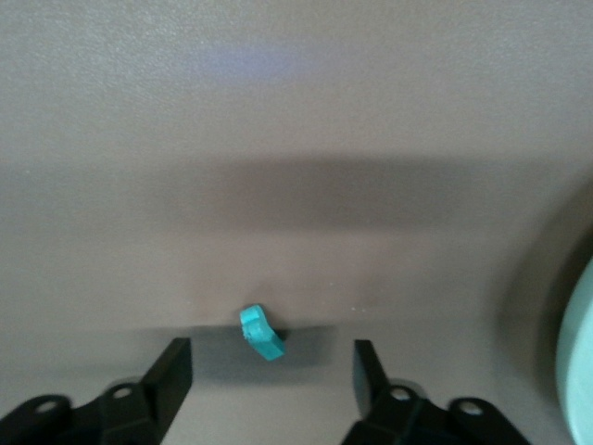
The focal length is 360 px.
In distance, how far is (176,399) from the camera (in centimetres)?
13.6

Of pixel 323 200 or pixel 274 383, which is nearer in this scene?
pixel 323 200

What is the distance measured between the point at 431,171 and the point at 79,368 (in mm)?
182

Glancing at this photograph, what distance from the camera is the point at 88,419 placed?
105 mm

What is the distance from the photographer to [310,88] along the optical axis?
137 millimetres

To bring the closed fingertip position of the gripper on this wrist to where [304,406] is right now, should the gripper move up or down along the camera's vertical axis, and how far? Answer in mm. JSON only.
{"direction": "down", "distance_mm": 32}

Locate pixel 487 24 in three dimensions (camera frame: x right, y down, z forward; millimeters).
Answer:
(71, -75, 133)

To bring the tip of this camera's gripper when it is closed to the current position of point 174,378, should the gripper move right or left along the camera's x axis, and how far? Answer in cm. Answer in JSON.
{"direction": "left", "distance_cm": 3.6}

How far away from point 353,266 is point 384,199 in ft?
0.106

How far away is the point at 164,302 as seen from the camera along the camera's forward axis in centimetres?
15.9

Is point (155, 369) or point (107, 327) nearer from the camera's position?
point (155, 369)

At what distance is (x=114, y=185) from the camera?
0.143 meters

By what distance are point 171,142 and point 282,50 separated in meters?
0.055

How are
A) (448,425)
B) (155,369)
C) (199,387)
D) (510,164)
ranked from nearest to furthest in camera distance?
1. (448,425)
2. (155,369)
3. (510,164)
4. (199,387)

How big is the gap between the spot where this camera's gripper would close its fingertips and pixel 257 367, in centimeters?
1.5

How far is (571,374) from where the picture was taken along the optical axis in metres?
0.147

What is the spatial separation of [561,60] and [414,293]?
11.0cm

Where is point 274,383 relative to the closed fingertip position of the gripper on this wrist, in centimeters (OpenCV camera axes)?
(-0.1, 1.8, 1.0)

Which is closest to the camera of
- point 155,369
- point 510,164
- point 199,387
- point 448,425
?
point 448,425

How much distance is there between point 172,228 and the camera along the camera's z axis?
0.149 m

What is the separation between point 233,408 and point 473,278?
0.132 m

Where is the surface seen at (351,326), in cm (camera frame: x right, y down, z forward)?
(2.5, 4.8, 16.7)

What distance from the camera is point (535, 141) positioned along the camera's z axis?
147mm

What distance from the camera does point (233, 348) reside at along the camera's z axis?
16.7 cm

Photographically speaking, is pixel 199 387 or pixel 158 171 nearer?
pixel 158 171

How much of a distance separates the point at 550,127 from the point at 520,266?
61 millimetres

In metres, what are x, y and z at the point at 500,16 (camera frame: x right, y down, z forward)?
(0.075, -0.078, 0.133)
